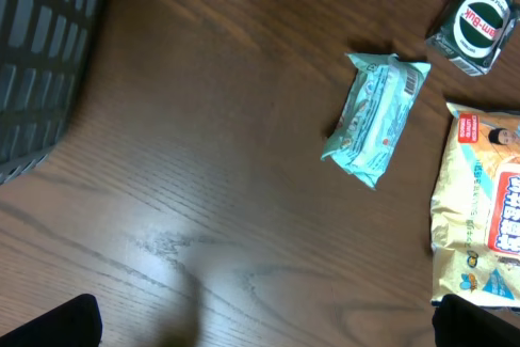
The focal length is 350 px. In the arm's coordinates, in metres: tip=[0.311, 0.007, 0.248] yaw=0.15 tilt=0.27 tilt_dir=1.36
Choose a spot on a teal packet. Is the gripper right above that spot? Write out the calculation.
Teal packet: at (388, 81)
Going straight down, the gripper lands at: (238, 175)
Offset right in the picture ≈ 0.131 m
Offset up in the picture ≈ 0.089 m
Picture right, in the arm's axes = (cos(yaw), sin(yaw)) = (cos(0.15), sin(0.15)) = (0.989, 0.149)
Picture up, in the arm's axes = (-sin(yaw), cos(yaw)) = (-0.149, 0.989)
Move = offset right × picture right + offset up × picture up = 0.131 × (0.989, 0.149) + 0.089 × (-0.149, 0.989) = (0.116, 0.108) m
New position = tip + move = (0.311, 0.007) + (0.116, 0.108) = (0.427, 0.115) m
Length of the move = √(0.116² + 0.108²) = 0.158 m
Lined up (within 0.02 m)? 0.158 ≥ 0.02, so no
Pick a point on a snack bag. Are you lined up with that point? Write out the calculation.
Snack bag: at (500, 199)
Going straight down, the gripper lands at: (238, 175)
Offset right in the picture ≈ 0.248 m
Offset up in the picture ≈ -0.016 m
Picture right, in the arm's axes = (cos(yaw), sin(yaw)) = (cos(0.15), sin(0.15)) = (0.989, 0.149)
Picture up, in the arm's axes = (-sin(yaw), cos(yaw)) = (-0.149, 0.989)
Move = offset right × picture right + offset up × picture up = 0.248 × (0.989, 0.149) + (-0.016) × (-0.149, 0.989) = (0.248, 0.021) m
New position = tip + move = (0.311, 0.007) + (0.248, 0.021) = (0.559, 0.028) m
Length of the move = √(0.248² + 0.021²) = 0.249 m
Lined up (within 0.02 m)? 0.249 ≥ 0.02, so no
